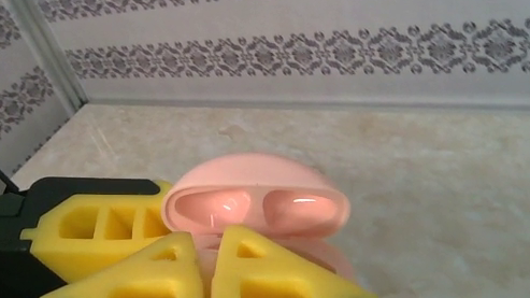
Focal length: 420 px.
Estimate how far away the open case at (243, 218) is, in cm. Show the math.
Real size: about 4.7 cm
Endpoints: (164, 221), (350, 215)
Size in pixels = sqrt((350 - 164)^2 + (221 - 215)^2) = 186 px
Distance from the camera = focal length * real size / size in pixels = 420 * 4.7 / 186 = 10.6 cm
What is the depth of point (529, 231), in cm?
37.5
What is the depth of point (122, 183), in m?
0.129
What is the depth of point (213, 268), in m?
0.079
